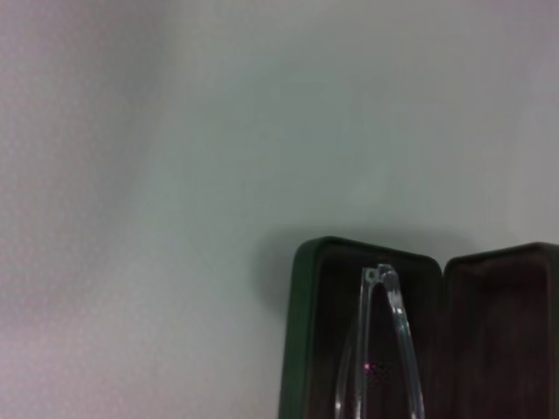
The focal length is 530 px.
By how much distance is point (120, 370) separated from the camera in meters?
0.20

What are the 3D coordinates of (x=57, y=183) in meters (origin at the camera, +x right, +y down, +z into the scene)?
(-0.087, -0.010, 0.203)

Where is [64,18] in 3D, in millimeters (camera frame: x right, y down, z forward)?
(-89, -77, 216)

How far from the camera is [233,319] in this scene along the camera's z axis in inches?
8.57

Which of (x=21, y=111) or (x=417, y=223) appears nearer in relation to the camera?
(x=21, y=111)

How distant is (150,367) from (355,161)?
0.420 feet

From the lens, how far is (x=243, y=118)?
9.26 inches

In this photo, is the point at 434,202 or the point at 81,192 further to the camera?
the point at 434,202

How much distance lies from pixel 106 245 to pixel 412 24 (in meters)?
0.19

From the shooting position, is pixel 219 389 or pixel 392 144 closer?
pixel 219 389

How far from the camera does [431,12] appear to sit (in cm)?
28.7

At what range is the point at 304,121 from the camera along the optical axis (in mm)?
246

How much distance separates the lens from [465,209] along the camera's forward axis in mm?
271

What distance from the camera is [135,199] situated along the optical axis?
0.21 metres

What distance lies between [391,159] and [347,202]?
3.4 centimetres

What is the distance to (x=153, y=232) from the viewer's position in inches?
8.35

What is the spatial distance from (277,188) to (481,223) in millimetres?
112

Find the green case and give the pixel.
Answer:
[301, 332]
